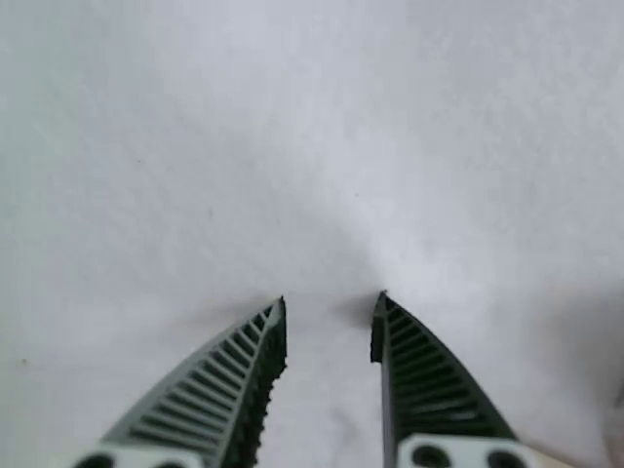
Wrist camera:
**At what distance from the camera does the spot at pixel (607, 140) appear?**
~11.7 centimetres

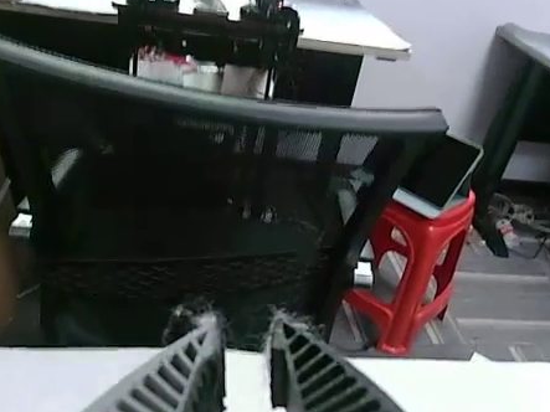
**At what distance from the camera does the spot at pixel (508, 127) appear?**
~220.7 centimetres

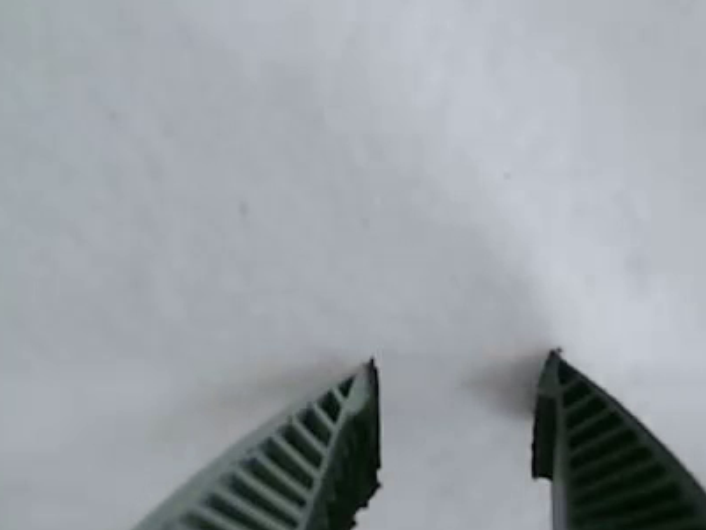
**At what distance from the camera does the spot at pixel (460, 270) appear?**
~12.5 centimetres

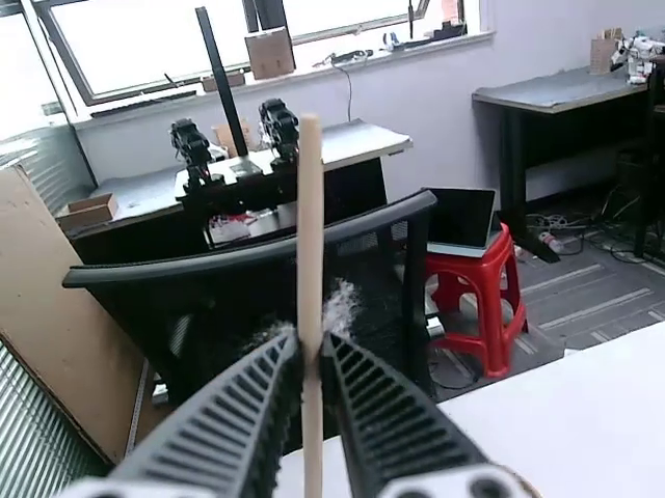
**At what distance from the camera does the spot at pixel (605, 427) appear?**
~45.5 centimetres

